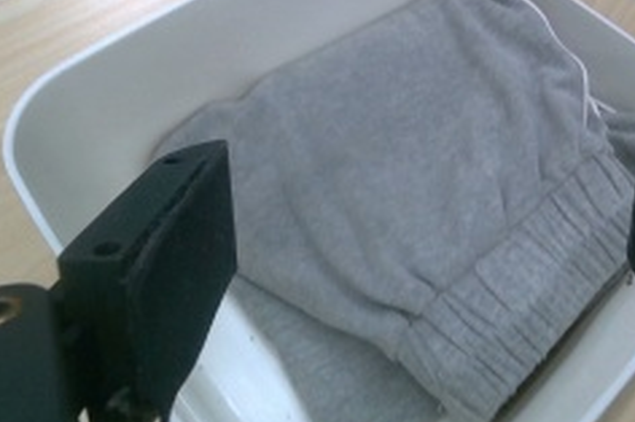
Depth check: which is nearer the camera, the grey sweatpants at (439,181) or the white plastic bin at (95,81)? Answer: the white plastic bin
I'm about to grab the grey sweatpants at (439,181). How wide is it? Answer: 17.5cm
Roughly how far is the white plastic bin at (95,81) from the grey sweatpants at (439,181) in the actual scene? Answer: 14.8cm
